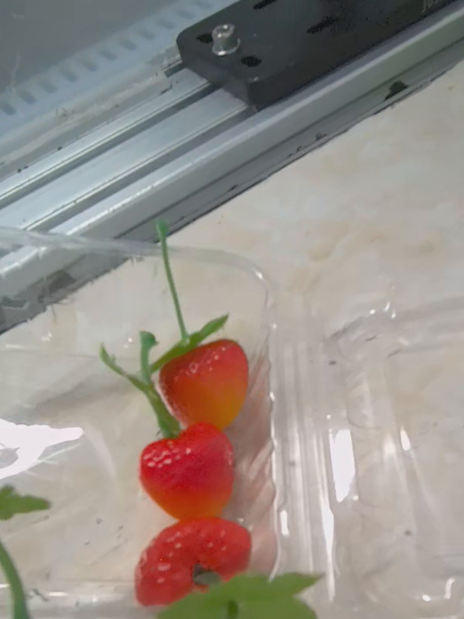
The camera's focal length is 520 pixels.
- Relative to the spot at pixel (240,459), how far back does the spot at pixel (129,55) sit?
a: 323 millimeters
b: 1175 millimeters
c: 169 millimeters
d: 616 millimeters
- c: 169 millimeters
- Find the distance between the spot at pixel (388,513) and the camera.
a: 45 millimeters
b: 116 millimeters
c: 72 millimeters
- b: 116 millimeters
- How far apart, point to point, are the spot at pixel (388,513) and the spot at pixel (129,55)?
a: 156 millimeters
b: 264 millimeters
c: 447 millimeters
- b: 264 millimeters
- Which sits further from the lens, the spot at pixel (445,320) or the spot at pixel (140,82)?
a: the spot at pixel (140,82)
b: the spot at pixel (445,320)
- a: the spot at pixel (140,82)
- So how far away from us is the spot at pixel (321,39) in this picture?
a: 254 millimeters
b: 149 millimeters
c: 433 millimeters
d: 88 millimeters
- a: 254 millimeters
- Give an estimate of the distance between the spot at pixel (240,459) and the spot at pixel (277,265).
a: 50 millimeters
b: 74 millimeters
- b: 74 millimeters
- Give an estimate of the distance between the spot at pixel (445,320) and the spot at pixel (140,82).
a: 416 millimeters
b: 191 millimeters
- b: 191 millimeters
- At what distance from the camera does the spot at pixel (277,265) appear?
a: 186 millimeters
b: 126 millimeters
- a: 186 millimeters
